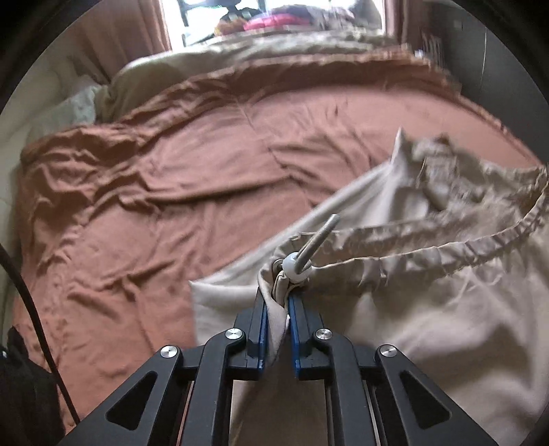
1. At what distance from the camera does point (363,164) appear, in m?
0.244 metres
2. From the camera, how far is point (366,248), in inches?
5.8 inches
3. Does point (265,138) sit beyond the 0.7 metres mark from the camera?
no
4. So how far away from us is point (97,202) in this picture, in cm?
30.4 centimetres
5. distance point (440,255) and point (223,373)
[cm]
17.1 centimetres
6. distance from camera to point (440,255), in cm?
13.3 centimetres
